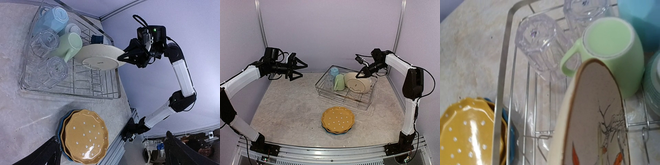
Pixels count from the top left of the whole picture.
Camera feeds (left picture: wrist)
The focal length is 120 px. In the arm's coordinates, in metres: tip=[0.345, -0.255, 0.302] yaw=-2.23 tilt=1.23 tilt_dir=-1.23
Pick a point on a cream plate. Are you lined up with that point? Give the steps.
Cream plate: pixel (101, 58)
Going straight down, the gripper lands at: (19, 130)
Error right in the picture ≈ 0.154 m
Error up in the picture ≈ 0.246 m
Picture right, in the arm's axes = (cos(yaw), sin(yaw)) = (cos(-2.23), sin(-2.23)) = (-0.612, -0.790)
Picture up, in the arm's axes = (-sin(yaw), cos(yaw)) = (0.790, -0.612)
Move = error right × picture right + error up × picture up = 0.154 × (-0.612, -0.790) + 0.246 × (0.790, -0.612) = (0.100, -0.272) m
New position = tip + move = (0.345, -0.255) + (0.100, -0.272) = (0.445, -0.527) m
Length of the move = √(0.100² + (-0.272)²) = 0.290 m
Lined up (within 0.02 m)? 0.290 ≥ 0.02, so no
